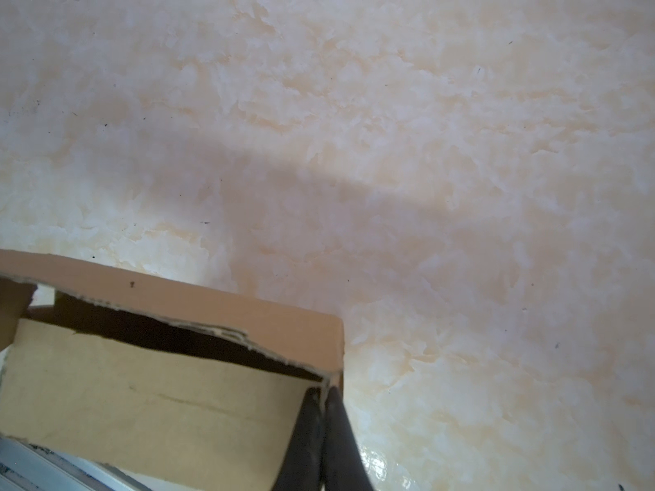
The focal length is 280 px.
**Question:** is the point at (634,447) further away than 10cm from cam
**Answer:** Yes

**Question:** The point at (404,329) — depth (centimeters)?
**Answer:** It's roughly 26.4cm from the lens.

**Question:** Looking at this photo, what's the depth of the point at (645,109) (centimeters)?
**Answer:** It's 28.9cm away.

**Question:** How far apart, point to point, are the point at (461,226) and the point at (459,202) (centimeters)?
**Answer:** Somewhere around 2.4cm.

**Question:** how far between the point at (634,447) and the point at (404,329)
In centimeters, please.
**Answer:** About 20.9cm apart.

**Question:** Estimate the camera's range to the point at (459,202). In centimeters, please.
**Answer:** About 28.2cm from the camera.

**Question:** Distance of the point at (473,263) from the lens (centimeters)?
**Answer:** 27.2cm from the camera.

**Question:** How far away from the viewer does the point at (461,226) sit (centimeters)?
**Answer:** Its depth is about 27.8cm.

